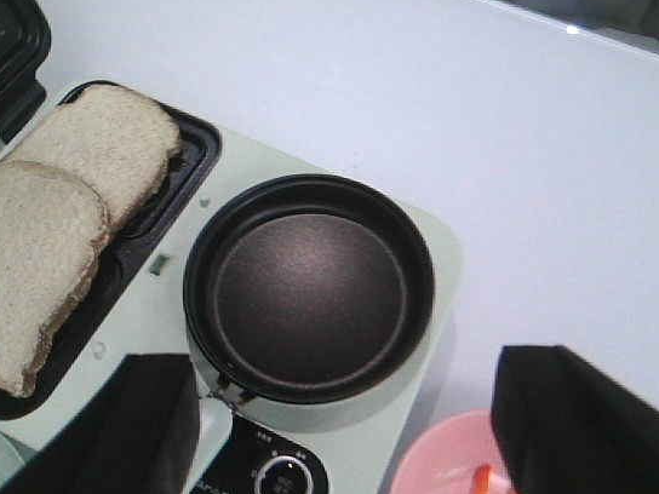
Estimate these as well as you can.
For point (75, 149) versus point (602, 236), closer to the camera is point (75, 149).
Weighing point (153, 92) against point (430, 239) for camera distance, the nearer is point (430, 239).
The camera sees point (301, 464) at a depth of 13.3 in.
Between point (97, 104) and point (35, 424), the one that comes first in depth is point (35, 424).
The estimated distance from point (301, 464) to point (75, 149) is 10.8 in.
